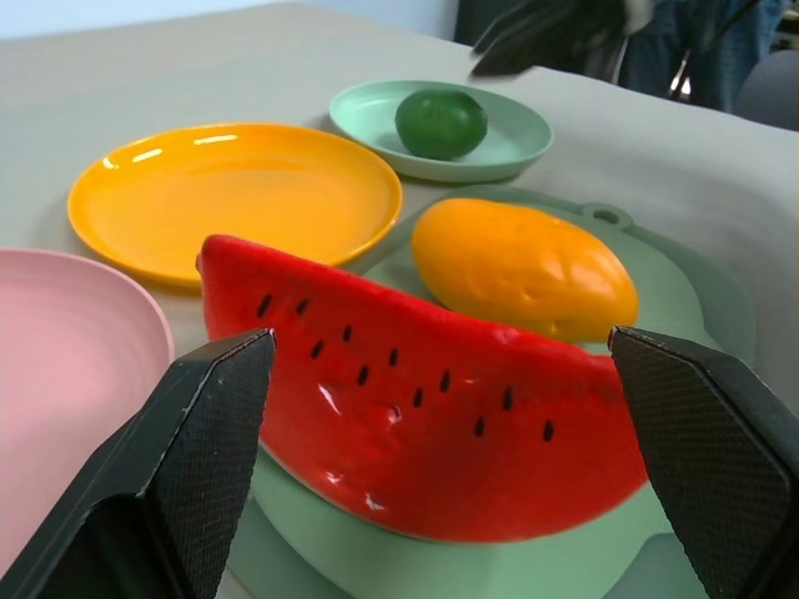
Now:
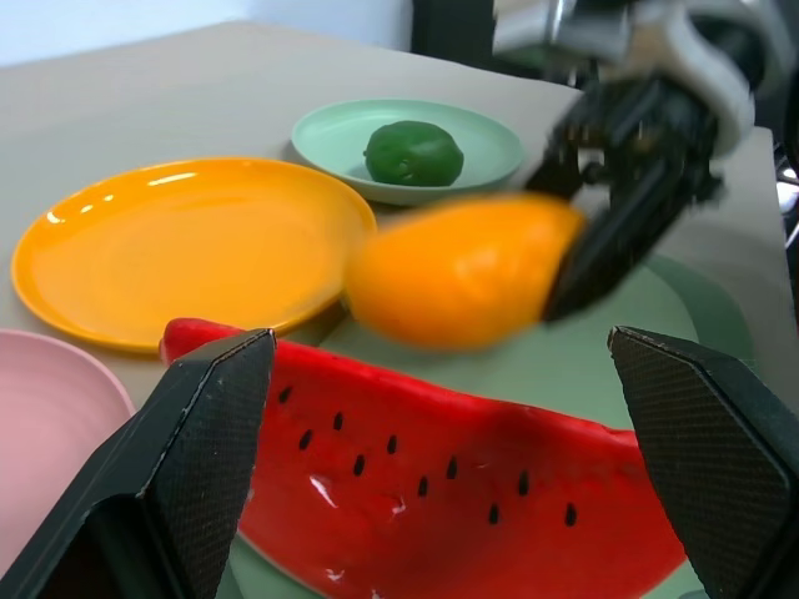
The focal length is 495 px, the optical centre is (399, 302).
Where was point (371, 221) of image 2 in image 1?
[398, 188]
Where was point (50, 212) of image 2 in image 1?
[106, 159]
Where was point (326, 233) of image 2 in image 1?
[355, 197]
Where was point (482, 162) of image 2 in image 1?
[508, 142]
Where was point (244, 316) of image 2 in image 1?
hidden
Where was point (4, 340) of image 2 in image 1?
[63, 261]
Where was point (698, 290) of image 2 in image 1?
[706, 274]
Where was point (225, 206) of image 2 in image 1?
[263, 166]
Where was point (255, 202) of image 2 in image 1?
[290, 165]
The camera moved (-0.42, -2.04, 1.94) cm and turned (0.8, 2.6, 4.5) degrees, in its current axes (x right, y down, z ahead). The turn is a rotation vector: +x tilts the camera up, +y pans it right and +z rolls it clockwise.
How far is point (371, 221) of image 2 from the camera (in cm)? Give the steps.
Same point in image 1: (398, 188)
Lens distortion: small
Without the rotation = (398, 188) rotated by (-0.8, -2.6, -4.5) degrees = (367, 196)
Parallax in y = 196 - 221 = -25 px
Pixels from centre = 196 - 302 = -106 px
Depth = (focal length × move down - pixels from centre × move ahead) / parallax = (495 × (-2.04) - (-106) × 1.94) / (-25) = (-1009.8 - (-205.64)) / (-25) = -804.16 / (-25) = 32.2 cm
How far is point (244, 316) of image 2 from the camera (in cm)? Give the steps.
Same point in image 1: hidden, so can't triangulate
Depth by eye ≈ 25.5 cm
